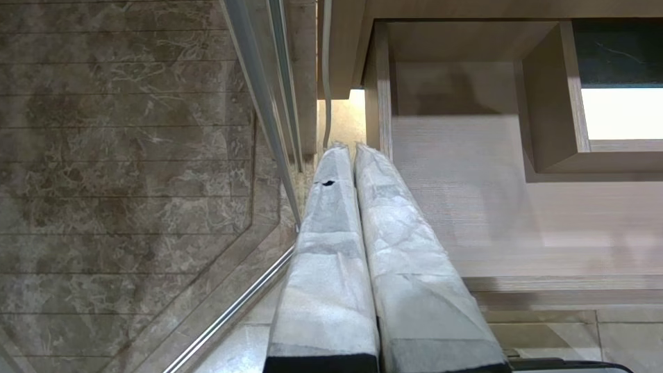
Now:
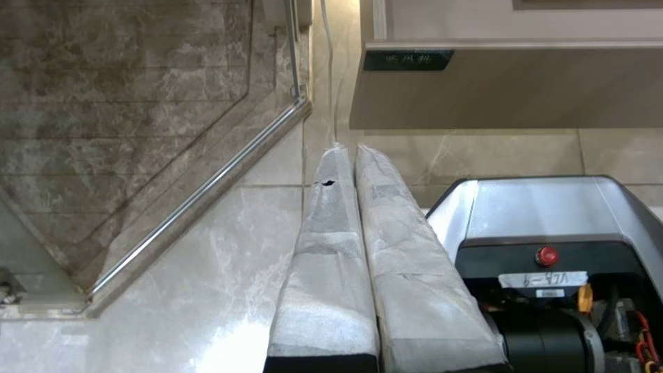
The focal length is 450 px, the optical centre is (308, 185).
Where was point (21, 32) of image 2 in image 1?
[20, 156]
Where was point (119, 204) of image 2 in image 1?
[122, 346]
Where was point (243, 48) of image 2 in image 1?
[246, 176]
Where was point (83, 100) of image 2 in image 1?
[83, 231]
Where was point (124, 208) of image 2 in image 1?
[127, 348]
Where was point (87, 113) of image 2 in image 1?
[87, 246]
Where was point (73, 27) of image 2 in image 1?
[72, 150]
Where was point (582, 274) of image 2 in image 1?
out of view
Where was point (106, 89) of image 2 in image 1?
[107, 219]
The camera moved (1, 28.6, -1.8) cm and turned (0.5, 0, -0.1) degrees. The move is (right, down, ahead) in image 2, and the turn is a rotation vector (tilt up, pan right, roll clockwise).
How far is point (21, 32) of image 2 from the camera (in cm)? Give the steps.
Match in image 1: (20, 156)
Lens distortion: small
Without the rotation = (20, 156) rotated by (-0.5, 0, 0.1) degrees = (20, 159)
Parallax in y = 159 - 32 = 127 px
Pixels from centre = 159 - 185 = -26 px
Depth = (focal length · move down - pixels from centre · move ahead) / parallax = (450 · 28.6 - (-26) · (-1.8)) / 127 = (12870 - 46.8) / 127 = 12823.2 / 127 = 101.0 cm
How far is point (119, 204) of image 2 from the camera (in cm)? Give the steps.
Match in image 1: (122, 346)
Lens distortion: small
Without the rotation = (122, 346) rotated by (-0.5, 0, 0.1) degrees = (121, 350)
Parallax in y = 350 - 204 = 146 px
Pixels from centre = 350 - 185 = 165 px
Depth = (focal length · move down - pixels from centre · move ahead) / parallax = (450 · 28.6 - 165 · (-1.8)) / 146 = (12870 - (-297)) / 146 = 13167 / 146 = 90.2 cm
